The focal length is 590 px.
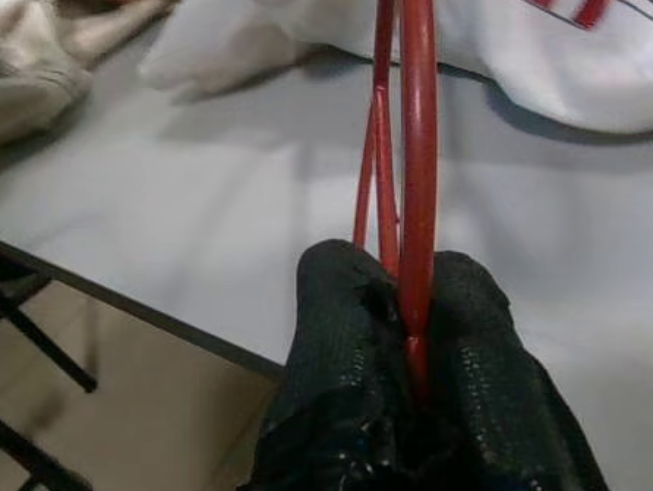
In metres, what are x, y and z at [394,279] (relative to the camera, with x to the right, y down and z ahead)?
(0.009, 0.004, 0.078)

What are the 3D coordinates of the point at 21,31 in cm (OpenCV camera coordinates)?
(-20.8, -14.6, 40.8)

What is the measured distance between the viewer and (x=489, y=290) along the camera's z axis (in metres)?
0.075

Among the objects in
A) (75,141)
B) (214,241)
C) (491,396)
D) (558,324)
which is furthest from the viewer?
(75,141)

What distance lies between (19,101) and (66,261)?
147 millimetres

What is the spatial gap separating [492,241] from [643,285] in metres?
0.048

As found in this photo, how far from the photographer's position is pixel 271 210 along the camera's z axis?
0.247 m

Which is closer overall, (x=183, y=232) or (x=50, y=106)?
(x=183, y=232)

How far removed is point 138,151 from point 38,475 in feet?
2.905

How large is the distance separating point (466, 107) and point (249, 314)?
12.5 centimetres

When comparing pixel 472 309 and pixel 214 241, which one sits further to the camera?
pixel 214 241

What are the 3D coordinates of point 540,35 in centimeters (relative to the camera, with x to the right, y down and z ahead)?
(7.6, -7.5, 20.7)

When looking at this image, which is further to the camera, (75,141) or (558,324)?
(75,141)

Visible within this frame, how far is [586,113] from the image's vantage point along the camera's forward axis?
20.4 cm

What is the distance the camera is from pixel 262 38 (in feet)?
1.009

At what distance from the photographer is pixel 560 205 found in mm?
204

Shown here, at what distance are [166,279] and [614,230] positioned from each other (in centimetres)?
16.5

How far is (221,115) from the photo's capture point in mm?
307

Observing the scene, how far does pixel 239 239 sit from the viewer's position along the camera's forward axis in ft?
0.792

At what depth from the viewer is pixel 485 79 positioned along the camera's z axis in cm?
26.0

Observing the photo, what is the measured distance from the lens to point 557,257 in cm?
19.1

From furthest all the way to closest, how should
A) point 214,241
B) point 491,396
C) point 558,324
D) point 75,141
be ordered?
1. point 75,141
2. point 214,241
3. point 558,324
4. point 491,396

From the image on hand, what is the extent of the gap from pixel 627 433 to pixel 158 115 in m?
0.272
